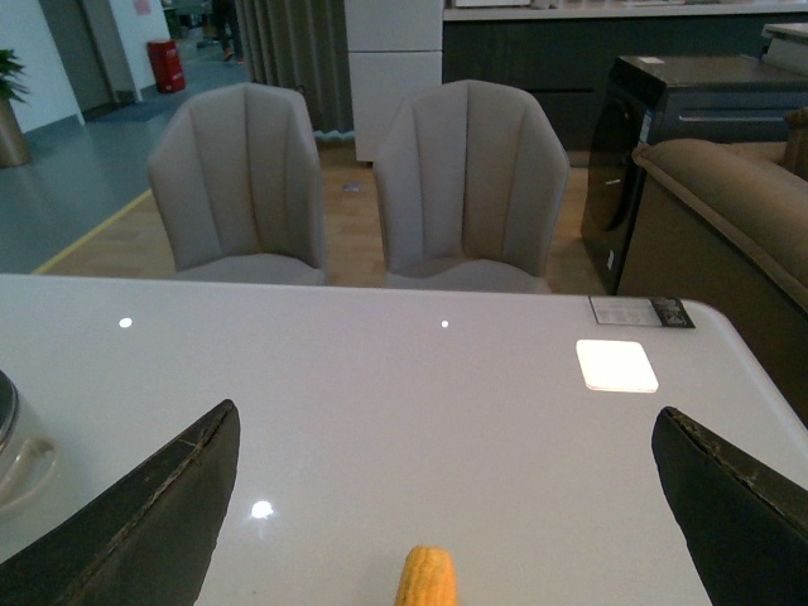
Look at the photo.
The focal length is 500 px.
Input: How far off are the gripper fingertips from the corn at column 427, row 583, in millimeters? Write numbers in words.
Output: Three hundred six millimetres.
